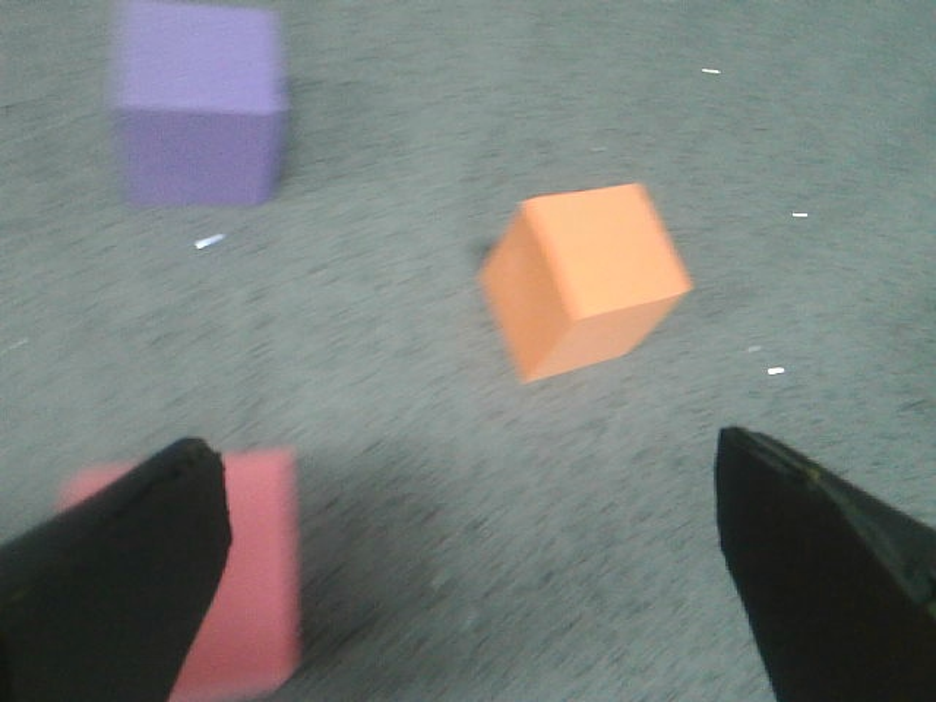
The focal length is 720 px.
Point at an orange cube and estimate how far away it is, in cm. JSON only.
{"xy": [585, 280], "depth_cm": 29.2}
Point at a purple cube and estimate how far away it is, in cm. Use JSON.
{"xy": [198, 119], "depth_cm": 28.4}
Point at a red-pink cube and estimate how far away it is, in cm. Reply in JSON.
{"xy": [250, 572], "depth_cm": 20.2}
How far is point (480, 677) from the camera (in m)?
0.264
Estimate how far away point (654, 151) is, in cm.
44.0
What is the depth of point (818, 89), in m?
0.524
